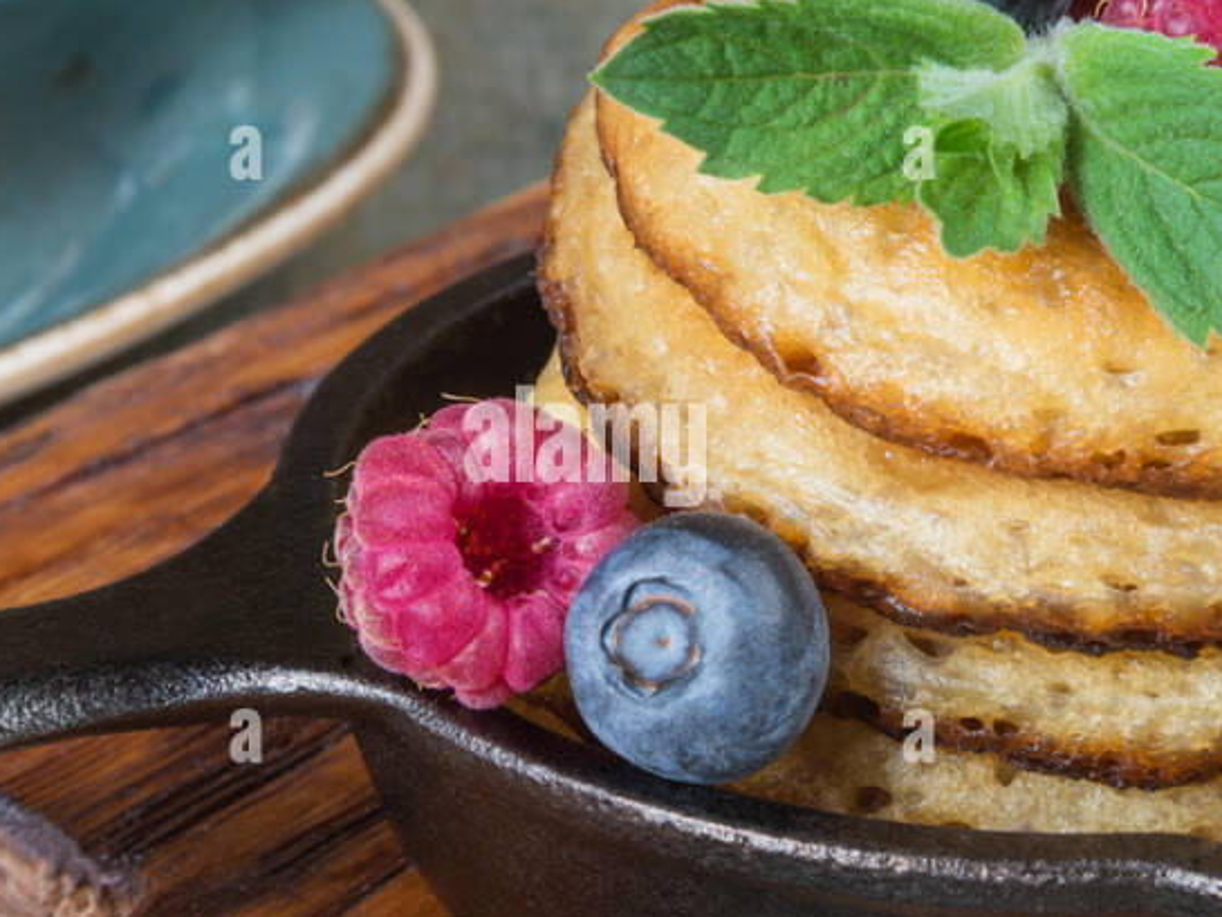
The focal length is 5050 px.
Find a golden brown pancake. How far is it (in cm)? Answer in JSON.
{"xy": [1043, 523], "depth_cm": 33.6}
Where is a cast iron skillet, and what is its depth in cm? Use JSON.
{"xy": [617, 837], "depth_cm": 33.4}
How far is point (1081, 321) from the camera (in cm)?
33.5
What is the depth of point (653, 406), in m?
0.350
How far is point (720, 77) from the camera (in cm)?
33.5
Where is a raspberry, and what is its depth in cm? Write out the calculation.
Pixel: (476, 545)
Endpoints: (400, 673), (552, 418)
Apparent span = √((552 − 400)² + (673 − 418)²) = 297 px
True span ≈ 2.0 cm
Distance = focal length × true span / apparent span = 5050 × 2.0 / 297 = 34.0 cm
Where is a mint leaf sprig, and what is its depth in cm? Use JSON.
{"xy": [1010, 137], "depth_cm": 33.0}
